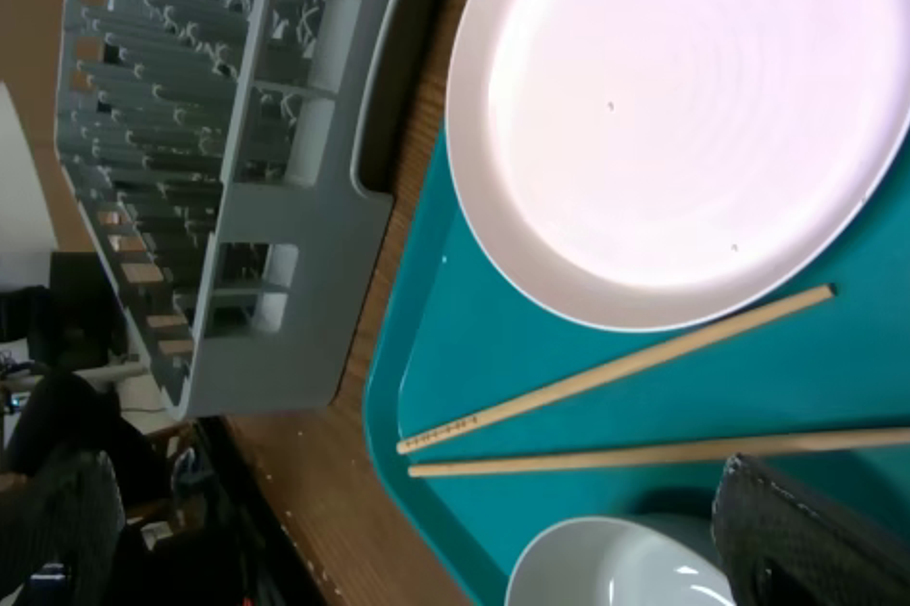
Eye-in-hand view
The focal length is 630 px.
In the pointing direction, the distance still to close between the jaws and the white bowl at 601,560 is 9 centimetres.
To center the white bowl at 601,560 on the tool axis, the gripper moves 7 centimetres right and 13 centimetres down.
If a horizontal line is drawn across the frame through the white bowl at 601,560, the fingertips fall above it.
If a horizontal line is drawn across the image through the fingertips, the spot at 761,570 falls below it.
